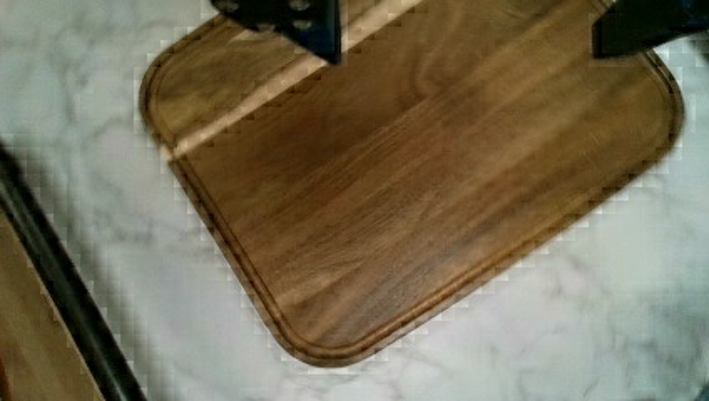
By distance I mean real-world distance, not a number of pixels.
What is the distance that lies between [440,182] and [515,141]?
72mm

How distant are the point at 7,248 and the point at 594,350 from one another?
45.9 cm

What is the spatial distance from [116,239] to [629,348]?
43.1 centimetres

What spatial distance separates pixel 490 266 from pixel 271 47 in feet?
0.859

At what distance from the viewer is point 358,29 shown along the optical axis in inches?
17.62

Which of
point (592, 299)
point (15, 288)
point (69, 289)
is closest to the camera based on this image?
point (69, 289)

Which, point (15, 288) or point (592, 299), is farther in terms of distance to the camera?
point (592, 299)

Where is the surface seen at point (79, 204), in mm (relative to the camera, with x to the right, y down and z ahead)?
(-243, 8, 444)

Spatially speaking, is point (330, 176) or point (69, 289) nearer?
point (69, 289)

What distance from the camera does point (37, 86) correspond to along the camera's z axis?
0.464m

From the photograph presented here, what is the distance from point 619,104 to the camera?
435 mm

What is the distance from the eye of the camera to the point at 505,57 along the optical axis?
1.443ft

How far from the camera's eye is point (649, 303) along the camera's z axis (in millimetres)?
419

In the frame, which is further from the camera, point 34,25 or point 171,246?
point 34,25

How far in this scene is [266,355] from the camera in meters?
0.418

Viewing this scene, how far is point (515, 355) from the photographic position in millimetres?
415

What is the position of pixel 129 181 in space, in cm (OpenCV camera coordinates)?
(-20.0, -1.2, 44.5)

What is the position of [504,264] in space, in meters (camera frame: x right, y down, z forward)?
(0.113, 0.056, 0.412)

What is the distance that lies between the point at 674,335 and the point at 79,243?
1.629 feet

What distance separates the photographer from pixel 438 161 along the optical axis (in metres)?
0.425

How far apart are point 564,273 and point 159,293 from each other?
13.14 inches

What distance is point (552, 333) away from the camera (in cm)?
41.7

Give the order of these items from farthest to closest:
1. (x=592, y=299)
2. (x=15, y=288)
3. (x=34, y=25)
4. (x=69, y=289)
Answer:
(x=34, y=25)
(x=592, y=299)
(x=15, y=288)
(x=69, y=289)
